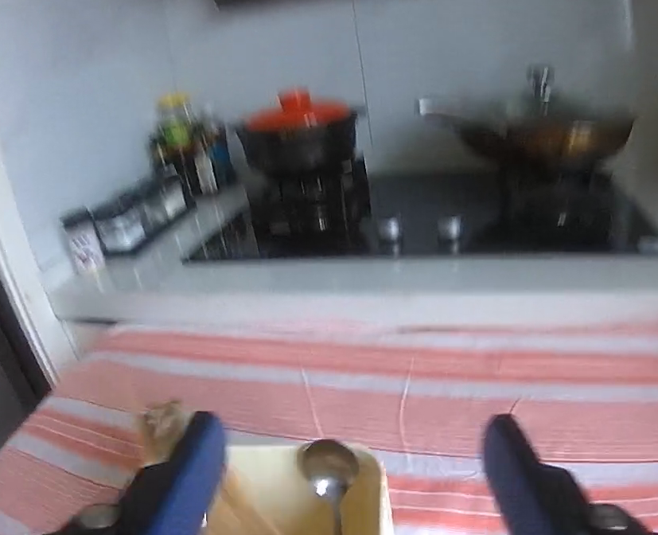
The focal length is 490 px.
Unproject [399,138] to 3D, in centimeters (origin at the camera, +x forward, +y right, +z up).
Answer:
(107.2, 15.6, 29.1)

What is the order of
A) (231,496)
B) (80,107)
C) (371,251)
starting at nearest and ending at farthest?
(231,496), (371,251), (80,107)

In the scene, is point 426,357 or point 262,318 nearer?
point 426,357

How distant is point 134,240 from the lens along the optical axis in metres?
0.859

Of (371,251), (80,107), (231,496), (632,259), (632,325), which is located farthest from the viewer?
(80,107)

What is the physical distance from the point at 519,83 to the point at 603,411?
0.768 meters

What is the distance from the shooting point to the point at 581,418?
1.363ft

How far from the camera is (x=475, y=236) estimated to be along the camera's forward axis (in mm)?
695

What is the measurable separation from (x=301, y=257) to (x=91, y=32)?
0.660 m

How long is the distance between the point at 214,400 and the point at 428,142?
2.505 ft

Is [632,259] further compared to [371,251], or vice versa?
[371,251]

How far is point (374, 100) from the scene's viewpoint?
3.441 ft

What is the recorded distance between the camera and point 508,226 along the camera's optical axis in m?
0.716

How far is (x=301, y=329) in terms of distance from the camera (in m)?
0.636

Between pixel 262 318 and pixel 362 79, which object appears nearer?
pixel 262 318

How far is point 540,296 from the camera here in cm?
54.1

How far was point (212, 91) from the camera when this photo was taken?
1.132 m

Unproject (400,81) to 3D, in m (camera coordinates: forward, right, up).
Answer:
(1.015, 0.154, 0.410)

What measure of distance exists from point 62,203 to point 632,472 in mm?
935

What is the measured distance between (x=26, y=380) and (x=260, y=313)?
55.5cm

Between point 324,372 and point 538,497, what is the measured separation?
47.9 centimetres

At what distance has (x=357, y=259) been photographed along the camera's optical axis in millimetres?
692

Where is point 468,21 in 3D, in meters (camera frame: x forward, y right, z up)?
(0.918, 0.289, 0.528)
